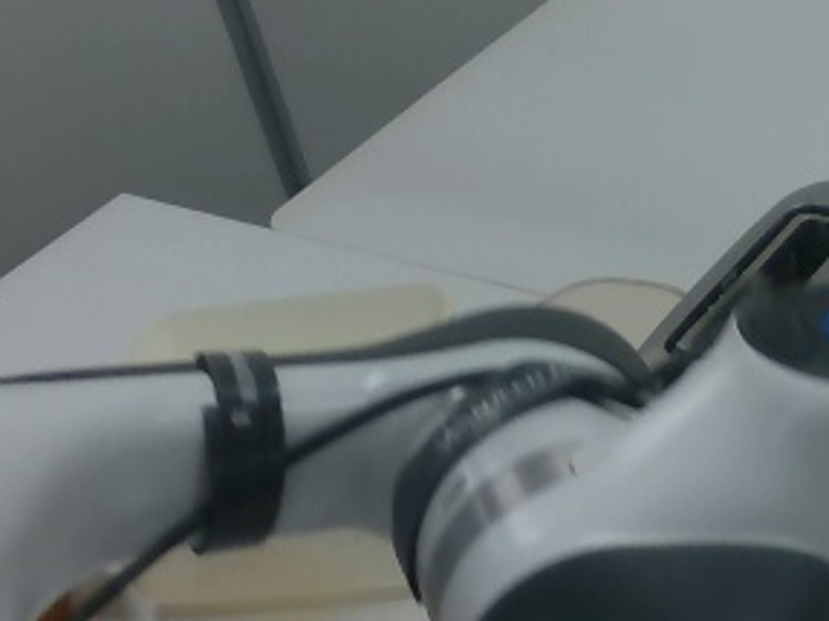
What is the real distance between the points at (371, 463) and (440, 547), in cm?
6.3
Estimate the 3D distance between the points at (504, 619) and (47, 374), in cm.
16.9
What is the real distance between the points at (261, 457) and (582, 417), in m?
0.105
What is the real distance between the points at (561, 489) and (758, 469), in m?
0.057
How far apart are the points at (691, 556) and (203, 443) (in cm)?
16.3
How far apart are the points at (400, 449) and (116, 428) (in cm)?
9.1
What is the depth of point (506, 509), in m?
0.504
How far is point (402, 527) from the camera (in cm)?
56.0
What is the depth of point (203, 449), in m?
0.548
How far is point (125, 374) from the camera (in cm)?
55.4
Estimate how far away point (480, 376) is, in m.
0.563
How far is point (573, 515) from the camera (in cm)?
49.0
